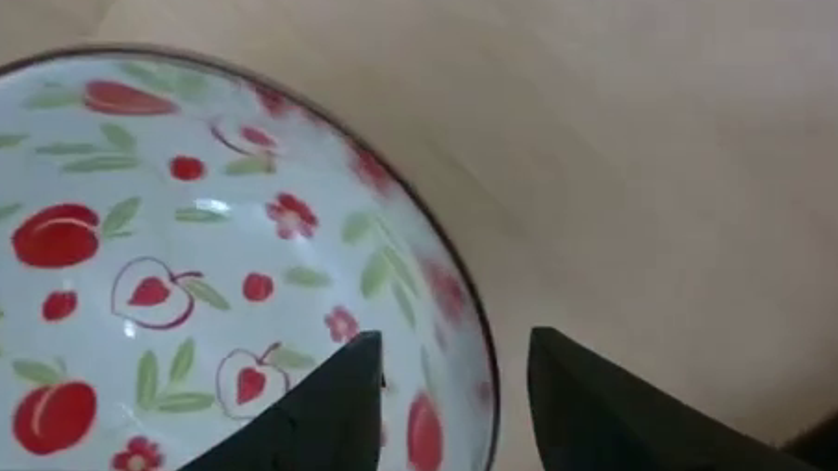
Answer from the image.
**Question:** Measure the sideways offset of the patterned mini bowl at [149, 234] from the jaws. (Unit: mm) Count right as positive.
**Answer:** -76

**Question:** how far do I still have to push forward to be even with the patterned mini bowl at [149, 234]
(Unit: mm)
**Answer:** 55

